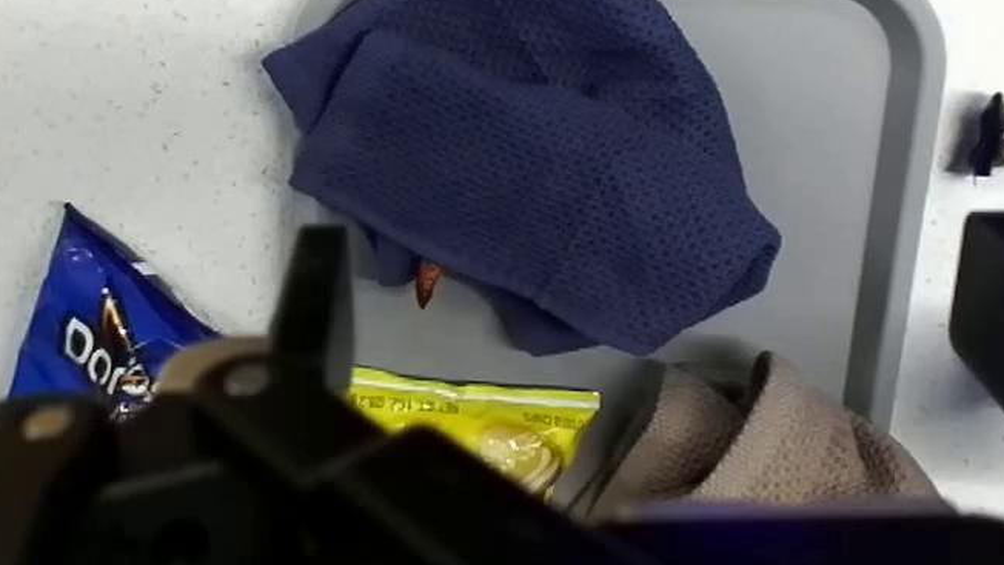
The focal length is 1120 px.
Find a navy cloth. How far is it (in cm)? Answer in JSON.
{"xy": [498, 93], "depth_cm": 49.2}
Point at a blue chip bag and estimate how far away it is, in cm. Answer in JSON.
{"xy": [114, 324], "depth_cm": 51.0}
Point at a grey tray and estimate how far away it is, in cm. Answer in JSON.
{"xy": [812, 28], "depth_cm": 53.3}
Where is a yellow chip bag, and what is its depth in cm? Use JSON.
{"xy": [518, 424], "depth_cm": 55.7}
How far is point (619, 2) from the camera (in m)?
0.49
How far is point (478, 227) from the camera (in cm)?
50.5
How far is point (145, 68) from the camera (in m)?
0.53
